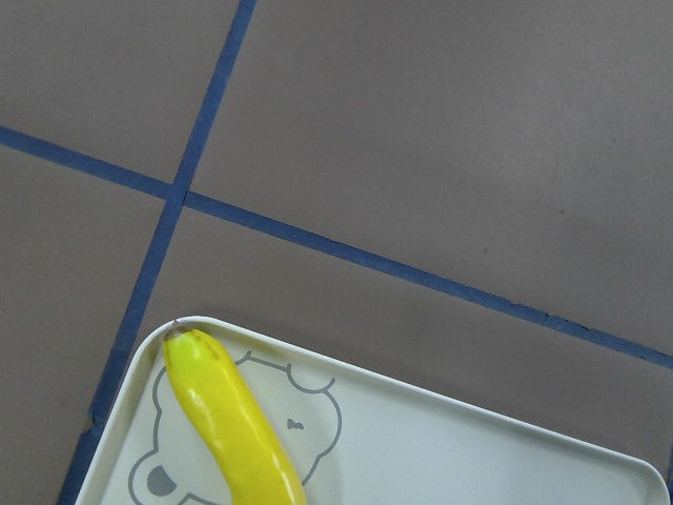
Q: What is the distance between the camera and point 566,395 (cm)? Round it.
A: 35 cm
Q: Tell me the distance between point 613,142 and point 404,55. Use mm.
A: 182 mm
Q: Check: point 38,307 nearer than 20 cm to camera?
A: no
